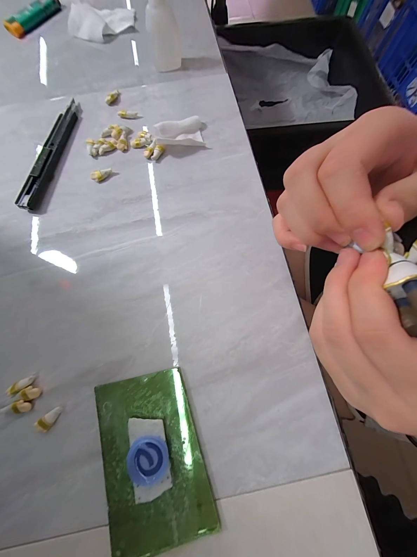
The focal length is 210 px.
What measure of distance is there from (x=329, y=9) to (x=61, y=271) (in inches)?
90.83

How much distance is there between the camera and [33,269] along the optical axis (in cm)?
18.4

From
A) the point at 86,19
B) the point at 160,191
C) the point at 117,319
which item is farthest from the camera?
the point at 86,19

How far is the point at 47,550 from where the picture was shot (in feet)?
0.434

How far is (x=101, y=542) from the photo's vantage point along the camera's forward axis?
13.3cm

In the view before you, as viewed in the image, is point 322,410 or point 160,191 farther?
point 160,191

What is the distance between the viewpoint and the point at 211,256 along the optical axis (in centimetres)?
18.7

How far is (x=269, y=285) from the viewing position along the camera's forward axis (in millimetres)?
179

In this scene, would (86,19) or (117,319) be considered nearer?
(117,319)

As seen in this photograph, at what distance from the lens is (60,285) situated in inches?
7.11

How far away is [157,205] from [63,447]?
206mm

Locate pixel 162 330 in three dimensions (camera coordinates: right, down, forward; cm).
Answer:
(-3.8, 4.3, 17.1)

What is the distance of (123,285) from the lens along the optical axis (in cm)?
18.0

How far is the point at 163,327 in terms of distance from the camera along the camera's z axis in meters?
0.172

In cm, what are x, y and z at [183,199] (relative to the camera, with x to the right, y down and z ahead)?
(-2.5, -7.8, 20.4)

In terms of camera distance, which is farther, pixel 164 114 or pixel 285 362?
pixel 164 114

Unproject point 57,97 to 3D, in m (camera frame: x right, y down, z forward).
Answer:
(-0.173, -0.208, 0.238)

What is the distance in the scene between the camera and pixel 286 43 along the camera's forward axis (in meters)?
0.450

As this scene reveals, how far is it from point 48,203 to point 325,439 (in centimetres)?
30.8

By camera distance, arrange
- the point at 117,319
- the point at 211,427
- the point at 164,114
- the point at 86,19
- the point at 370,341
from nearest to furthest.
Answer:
the point at 370,341 < the point at 211,427 < the point at 117,319 < the point at 164,114 < the point at 86,19

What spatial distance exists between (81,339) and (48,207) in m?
0.132

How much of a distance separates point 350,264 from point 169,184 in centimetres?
17.4

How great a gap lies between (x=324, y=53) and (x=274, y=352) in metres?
0.693
